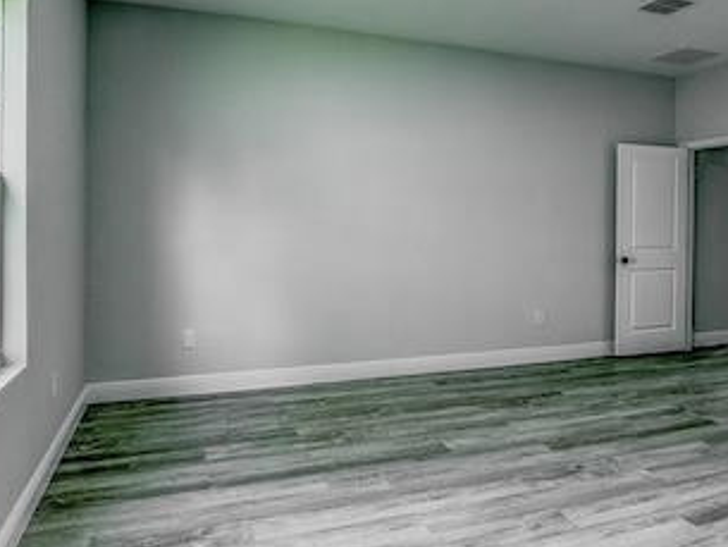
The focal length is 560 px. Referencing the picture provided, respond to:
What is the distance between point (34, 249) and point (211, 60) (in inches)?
81.8

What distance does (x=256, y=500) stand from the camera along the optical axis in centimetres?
256

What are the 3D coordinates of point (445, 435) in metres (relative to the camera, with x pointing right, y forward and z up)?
(0.47, 3.26, -0.91)

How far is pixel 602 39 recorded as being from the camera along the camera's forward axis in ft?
13.8

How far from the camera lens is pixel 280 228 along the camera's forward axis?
4152 mm

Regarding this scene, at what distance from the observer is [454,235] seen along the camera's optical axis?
4629 mm

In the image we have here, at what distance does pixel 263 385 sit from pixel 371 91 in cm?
236

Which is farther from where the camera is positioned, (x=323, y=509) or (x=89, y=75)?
(x=89, y=75)

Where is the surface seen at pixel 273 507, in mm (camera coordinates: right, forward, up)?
(-378, 2492, -986)

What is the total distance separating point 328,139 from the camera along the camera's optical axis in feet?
13.8

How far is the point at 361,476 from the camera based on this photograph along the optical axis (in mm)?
2765

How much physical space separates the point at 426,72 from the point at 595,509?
3.35 meters

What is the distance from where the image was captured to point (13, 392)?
6.98 feet

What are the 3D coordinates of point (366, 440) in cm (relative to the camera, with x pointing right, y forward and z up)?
(2, 321, -92)

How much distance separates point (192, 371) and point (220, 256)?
0.83 m

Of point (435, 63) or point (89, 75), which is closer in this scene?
point (89, 75)

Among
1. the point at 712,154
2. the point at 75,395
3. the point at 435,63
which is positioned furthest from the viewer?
the point at 712,154

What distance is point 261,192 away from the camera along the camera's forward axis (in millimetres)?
4092

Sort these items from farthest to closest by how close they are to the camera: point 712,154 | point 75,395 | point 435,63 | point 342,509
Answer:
1. point 712,154
2. point 435,63
3. point 75,395
4. point 342,509

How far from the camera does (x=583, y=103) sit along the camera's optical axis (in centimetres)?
497

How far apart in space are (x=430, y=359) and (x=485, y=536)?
2.41 metres

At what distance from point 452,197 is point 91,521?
330cm

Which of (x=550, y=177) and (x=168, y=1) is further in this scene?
(x=550, y=177)
